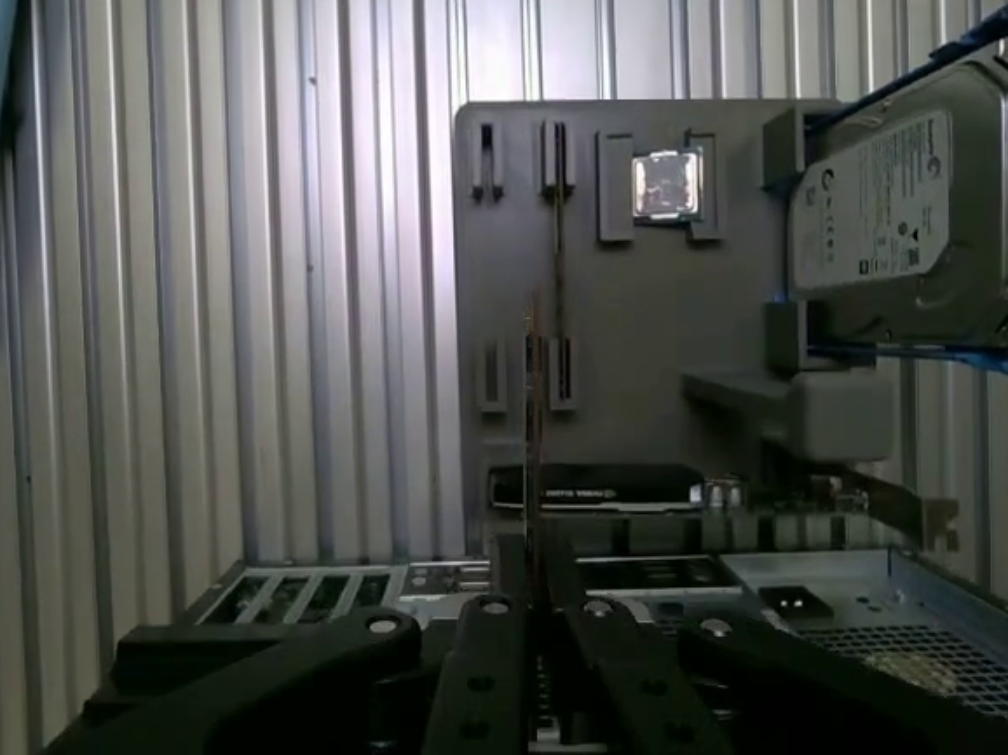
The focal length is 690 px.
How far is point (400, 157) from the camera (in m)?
0.360
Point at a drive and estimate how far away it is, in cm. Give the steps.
Location: (899, 215)
Edges: (901, 91), (912, 344)
Size in the image = √((912 − 901)² + (344 − 91)²) = 253 px
Physical size ≈ 9.7 cm
Depth = focal length × physical size ÷ size in the image = 690 × 9.7 ÷ 253 = 26.5 cm
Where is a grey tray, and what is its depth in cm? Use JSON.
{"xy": [623, 319], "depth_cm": 35.6}
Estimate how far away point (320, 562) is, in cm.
36.2
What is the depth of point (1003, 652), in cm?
27.6
